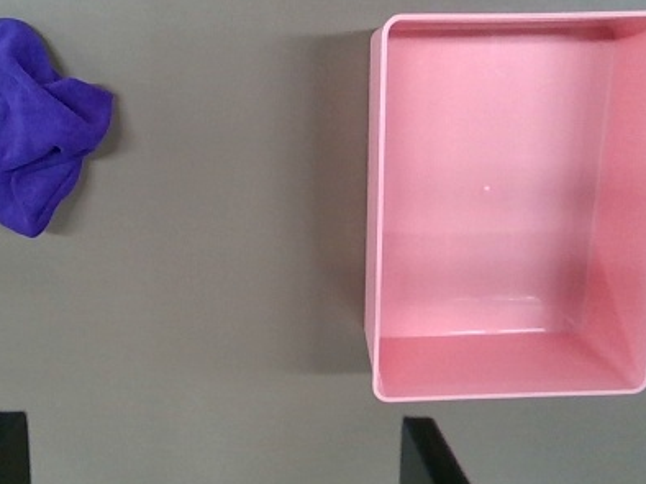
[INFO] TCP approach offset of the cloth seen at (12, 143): 39.0 cm.
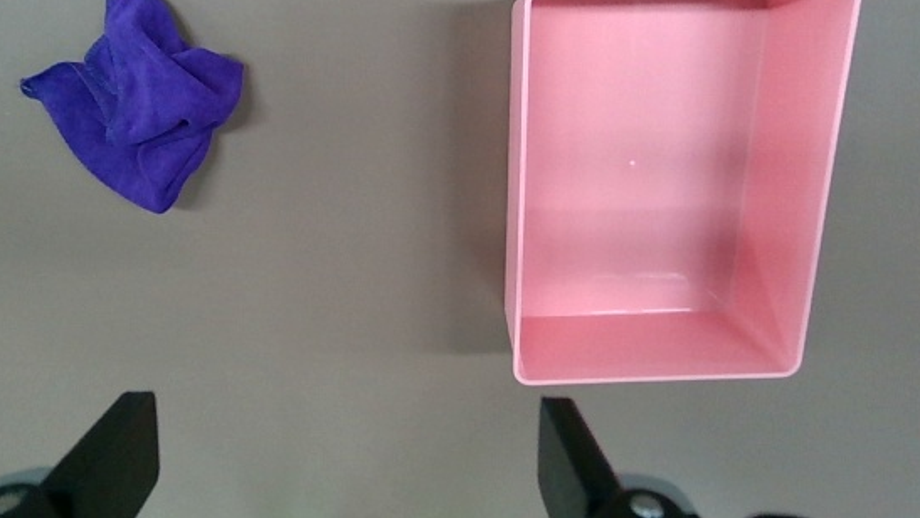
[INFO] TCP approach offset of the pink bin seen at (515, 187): 37.1 cm.
